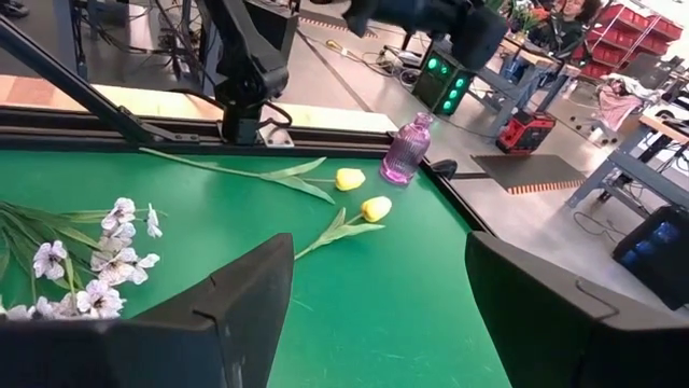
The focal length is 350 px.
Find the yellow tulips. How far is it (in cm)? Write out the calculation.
Position in the image: (376, 208)
Opposite edges: (361, 216), (391, 201)
Size in the image = sqrt((391 - 361)^2 + (216 - 201)^2) = 34 px
True size: about 5.3 cm
Distance from the camera = focal length * true size / size in the image = 350 * 5.3 / 34 = 54.6 cm
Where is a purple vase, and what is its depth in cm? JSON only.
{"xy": [407, 151], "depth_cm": 61.1}
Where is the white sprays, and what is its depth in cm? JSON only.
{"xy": [97, 268], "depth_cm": 31.0}
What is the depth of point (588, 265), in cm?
230.6
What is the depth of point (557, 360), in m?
0.067
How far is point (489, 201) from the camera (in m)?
2.552
